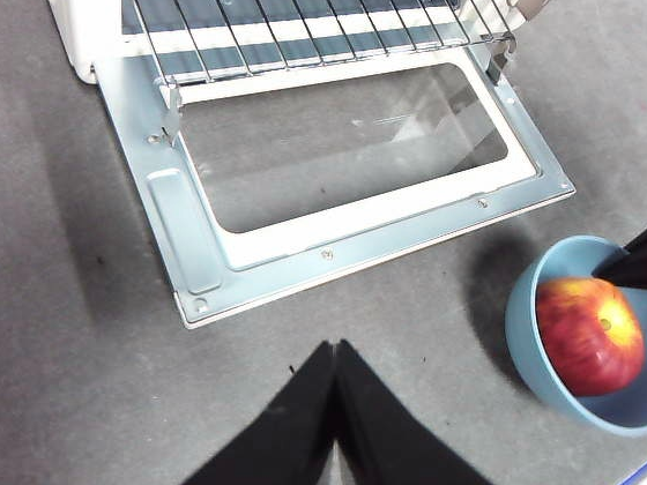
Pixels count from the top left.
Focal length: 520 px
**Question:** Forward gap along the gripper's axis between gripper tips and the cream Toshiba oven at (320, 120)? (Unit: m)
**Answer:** 0.292 meters

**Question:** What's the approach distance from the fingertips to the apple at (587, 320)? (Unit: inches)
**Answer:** 6.7 inches

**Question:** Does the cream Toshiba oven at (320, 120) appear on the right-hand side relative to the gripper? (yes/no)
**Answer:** no

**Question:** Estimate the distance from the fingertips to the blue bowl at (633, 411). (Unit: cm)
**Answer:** 27.1 centimeters

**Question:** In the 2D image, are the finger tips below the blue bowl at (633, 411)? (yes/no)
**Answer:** no

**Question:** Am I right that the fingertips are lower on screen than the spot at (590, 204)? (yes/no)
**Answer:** yes

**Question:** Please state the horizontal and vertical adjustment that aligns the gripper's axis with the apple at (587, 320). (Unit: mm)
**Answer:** right: 149 millimeters; down: 90 millimeters

